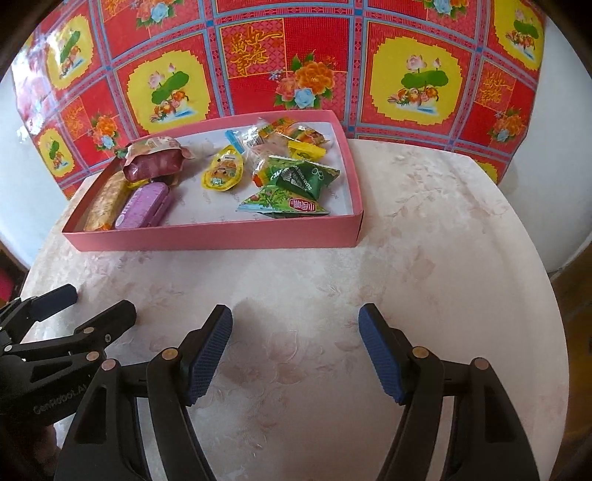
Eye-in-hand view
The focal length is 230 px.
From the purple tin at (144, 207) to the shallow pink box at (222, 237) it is 87 mm.
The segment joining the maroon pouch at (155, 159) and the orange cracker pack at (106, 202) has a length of 74 mm.
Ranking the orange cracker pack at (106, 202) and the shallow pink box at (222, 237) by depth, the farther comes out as the orange cracker pack.
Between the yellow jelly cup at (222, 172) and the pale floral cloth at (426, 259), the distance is 172 mm.
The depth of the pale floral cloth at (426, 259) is 140 mm.
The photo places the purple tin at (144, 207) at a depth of 159 mm.
